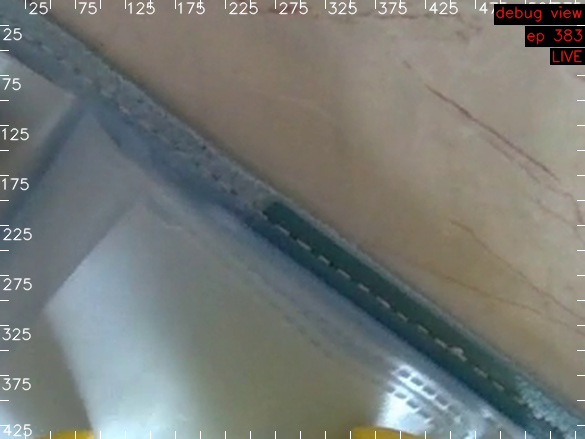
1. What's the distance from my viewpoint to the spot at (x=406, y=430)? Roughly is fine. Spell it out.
Four inches.
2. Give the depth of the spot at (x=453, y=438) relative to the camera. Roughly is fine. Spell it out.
Four inches.
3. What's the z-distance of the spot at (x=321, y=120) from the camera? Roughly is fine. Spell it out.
Three inches.
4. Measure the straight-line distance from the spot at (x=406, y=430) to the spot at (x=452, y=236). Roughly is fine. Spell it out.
One inch.
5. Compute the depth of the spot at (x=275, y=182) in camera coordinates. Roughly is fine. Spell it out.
Four inches.
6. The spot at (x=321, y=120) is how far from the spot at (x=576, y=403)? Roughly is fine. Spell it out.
Two inches.
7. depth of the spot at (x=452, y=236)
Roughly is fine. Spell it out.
Four inches.
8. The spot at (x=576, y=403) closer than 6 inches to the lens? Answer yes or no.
Yes.
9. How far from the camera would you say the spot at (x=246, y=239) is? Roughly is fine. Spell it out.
Three inches.
